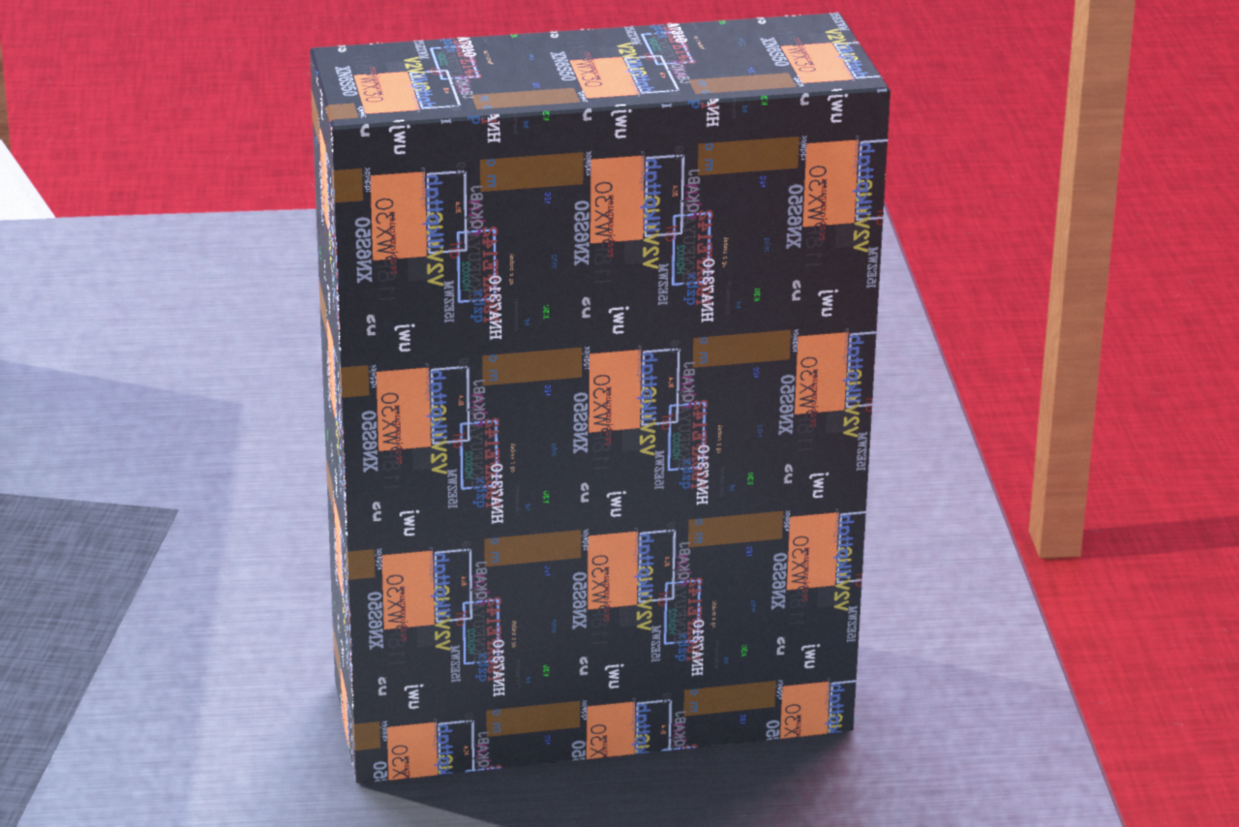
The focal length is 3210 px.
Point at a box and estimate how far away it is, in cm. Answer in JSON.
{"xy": [596, 386], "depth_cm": 91.1}
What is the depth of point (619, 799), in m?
0.96
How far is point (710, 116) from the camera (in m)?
0.88
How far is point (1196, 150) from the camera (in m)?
3.15
